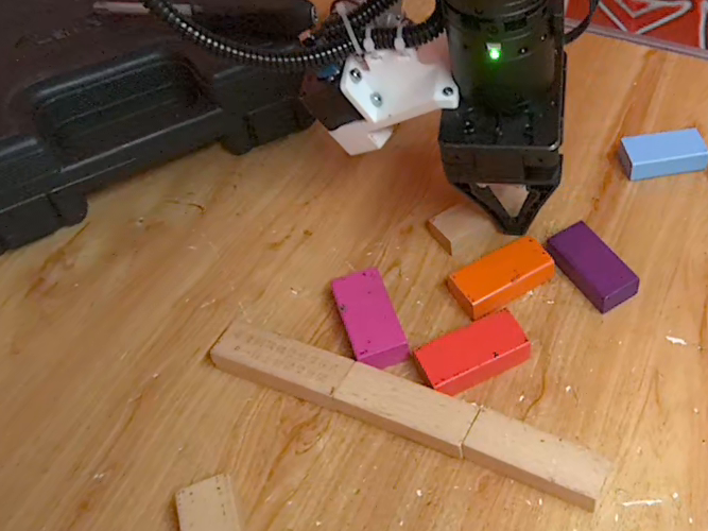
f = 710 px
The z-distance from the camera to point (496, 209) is 47.5 centimetres.
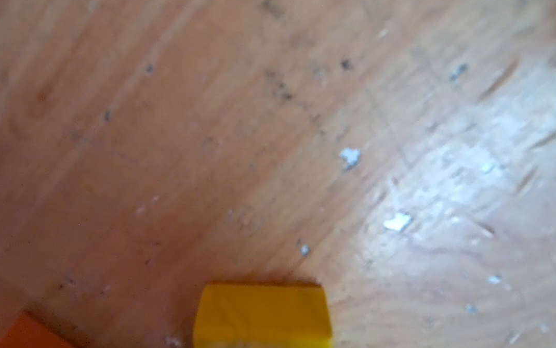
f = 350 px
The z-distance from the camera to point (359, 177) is 7.0 centimetres.
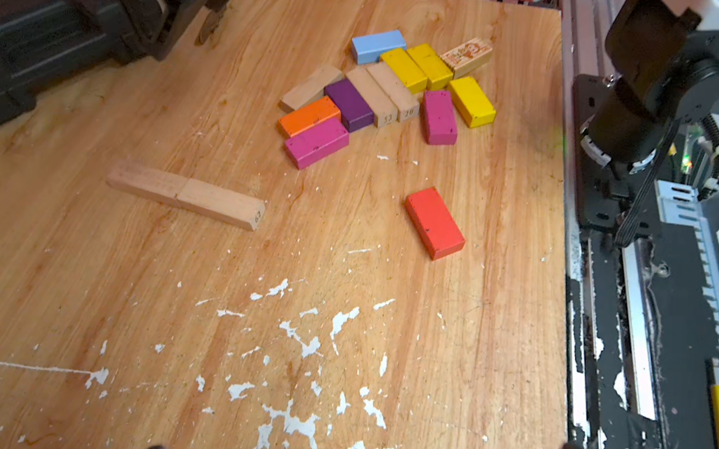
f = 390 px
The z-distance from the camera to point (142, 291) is 32.4 centimetres.
